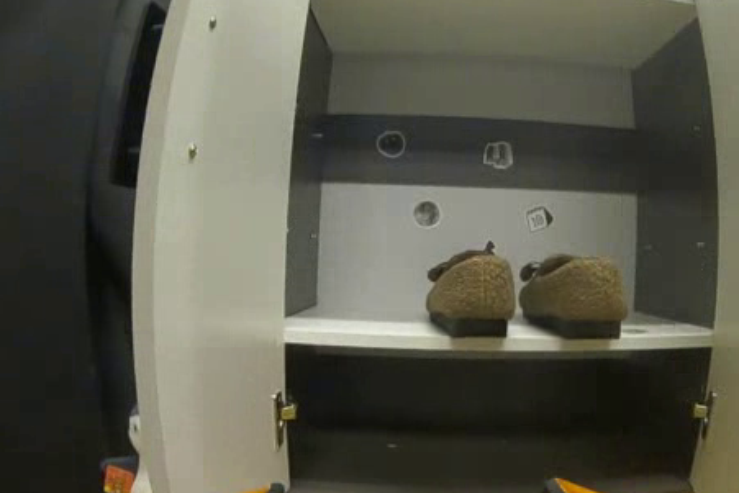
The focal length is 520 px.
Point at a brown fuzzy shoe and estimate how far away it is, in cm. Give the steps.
Pixel: (472, 302)
Edge pixels: (427, 292), (511, 288)
Size in pixels = √((511 − 427)² + (292 − 288)²) = 84 px
True size ≈ 8.1 cm
Depth = focal length × true size ÷ size in pixels = 520 × 8.1 ÷ 84 = 50.1 cm
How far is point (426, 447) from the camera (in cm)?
66.6
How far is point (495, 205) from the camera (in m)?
0.78
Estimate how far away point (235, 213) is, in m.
0.38
